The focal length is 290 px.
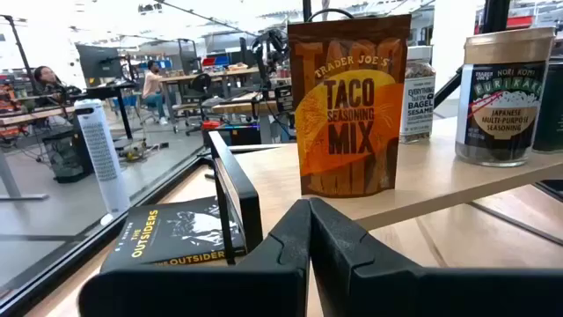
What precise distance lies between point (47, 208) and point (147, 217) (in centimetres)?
299.8

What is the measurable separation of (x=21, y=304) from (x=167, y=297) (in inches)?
17.25

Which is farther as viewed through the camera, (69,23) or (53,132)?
(69,23)

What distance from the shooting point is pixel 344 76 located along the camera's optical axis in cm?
19.0

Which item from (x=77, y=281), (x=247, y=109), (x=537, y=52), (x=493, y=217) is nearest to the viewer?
(x=537, y=52)

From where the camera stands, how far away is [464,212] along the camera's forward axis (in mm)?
428

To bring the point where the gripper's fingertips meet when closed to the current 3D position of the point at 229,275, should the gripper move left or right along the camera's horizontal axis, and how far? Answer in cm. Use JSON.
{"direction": "left", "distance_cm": 1.7}

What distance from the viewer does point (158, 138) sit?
14.795 ft

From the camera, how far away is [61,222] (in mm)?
2364

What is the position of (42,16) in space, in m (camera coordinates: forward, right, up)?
(3.740, -3.192, 1.916)

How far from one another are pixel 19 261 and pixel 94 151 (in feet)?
2.76

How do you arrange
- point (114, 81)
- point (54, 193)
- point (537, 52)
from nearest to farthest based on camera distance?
point (537, 52) → point (54, 193) → point (114, 81)

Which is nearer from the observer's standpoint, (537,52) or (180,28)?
(537,52)

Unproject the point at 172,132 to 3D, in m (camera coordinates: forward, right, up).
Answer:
(4.798, -1.868, 0.480)

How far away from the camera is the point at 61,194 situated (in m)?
2.98

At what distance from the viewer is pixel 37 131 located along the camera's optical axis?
10.888ft

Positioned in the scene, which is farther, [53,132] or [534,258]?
[53,132]

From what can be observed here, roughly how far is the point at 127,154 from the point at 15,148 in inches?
56.08

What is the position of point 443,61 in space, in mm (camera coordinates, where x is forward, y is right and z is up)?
(3389, 1923, 1197)

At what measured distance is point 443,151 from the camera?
308 mm

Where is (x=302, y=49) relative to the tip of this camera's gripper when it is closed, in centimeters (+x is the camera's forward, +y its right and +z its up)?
(7.7, 0.2, 9.2)

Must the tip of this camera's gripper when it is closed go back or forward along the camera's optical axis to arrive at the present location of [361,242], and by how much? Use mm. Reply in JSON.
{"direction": "back", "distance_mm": 41}

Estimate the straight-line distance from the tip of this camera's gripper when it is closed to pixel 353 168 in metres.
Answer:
0.11

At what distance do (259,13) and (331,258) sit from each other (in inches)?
193.23

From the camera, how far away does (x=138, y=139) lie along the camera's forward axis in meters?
4.32

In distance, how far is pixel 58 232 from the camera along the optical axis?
220.1cm

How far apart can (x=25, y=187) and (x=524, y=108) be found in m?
4.42
